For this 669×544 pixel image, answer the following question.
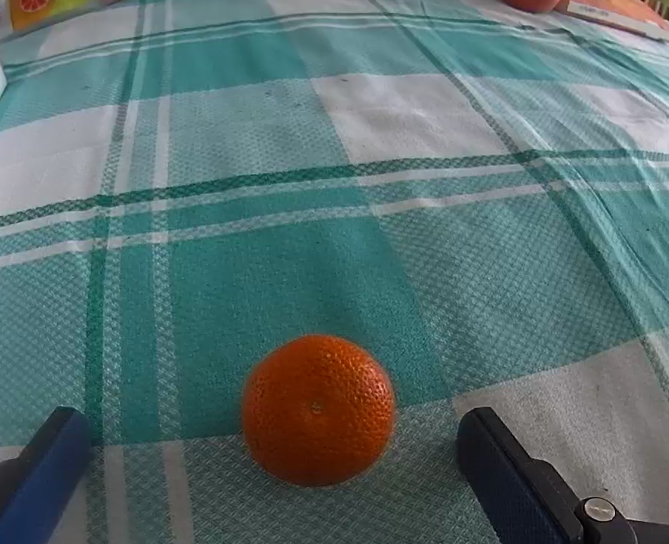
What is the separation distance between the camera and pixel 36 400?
106mm

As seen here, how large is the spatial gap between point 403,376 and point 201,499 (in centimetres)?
6.3

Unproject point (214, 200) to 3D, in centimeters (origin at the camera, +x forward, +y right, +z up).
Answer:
(16.1, -4.3, 2.6)

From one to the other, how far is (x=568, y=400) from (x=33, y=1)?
43.9 centimetres

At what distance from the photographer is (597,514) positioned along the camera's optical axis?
0.214ft

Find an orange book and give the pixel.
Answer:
[619,4]

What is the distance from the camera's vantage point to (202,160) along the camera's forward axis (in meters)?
0.175

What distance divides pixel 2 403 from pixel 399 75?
0.771 ft

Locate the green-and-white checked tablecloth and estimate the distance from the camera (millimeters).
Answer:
(351, 209), 162 millimeters

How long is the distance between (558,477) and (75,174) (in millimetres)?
197

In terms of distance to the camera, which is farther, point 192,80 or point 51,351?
point 192,80

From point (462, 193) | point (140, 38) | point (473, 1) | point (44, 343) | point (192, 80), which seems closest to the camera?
point (44, 343)

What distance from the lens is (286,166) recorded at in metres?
0.176

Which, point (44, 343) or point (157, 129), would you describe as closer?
point (44, 343)

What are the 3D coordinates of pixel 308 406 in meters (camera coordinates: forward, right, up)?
(0.090, -0.005, -0.027)

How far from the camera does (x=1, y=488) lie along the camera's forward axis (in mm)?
62

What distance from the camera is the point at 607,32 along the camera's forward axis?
0.365m

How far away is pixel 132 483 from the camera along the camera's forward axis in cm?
9.7

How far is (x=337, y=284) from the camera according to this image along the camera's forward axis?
141mm
